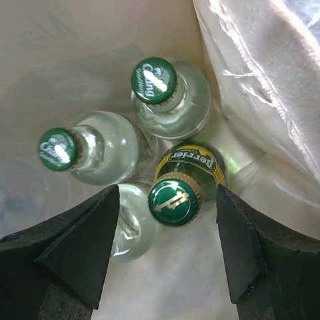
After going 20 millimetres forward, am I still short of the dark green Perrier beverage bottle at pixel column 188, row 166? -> yes
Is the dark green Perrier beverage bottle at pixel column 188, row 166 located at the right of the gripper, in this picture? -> yes
